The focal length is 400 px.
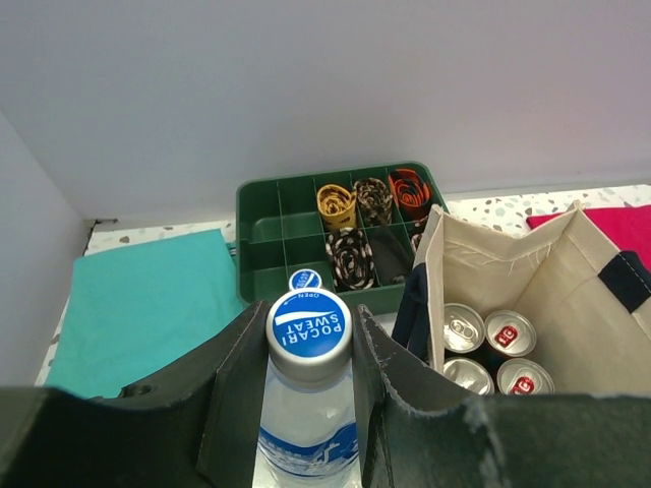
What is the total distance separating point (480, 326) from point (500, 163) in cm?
40.3

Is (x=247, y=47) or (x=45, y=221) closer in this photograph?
(x=247, y=47)

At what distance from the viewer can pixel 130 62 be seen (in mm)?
501

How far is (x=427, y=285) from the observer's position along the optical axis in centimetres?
29.3

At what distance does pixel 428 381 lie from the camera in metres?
0.079

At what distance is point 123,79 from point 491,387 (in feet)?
1.856

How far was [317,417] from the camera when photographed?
0.491ft

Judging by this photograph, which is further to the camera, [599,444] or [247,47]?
[247,47]

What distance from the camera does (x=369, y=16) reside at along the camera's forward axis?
48.6 centimetres

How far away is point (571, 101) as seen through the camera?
23.83 inches

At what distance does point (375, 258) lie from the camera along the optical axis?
558 mm

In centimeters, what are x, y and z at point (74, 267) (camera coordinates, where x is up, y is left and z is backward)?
(-3.1, 38.9, -59.4)

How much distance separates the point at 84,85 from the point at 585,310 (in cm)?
63.3

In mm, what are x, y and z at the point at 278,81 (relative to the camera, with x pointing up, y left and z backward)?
(226, 74, -539)

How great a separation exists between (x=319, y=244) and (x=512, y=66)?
1.217 feet

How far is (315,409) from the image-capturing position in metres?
0.148

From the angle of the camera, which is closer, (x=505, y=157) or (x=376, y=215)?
(x=376, y=215)

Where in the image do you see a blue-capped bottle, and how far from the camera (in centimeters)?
(305, 417), 14.9 centimeters
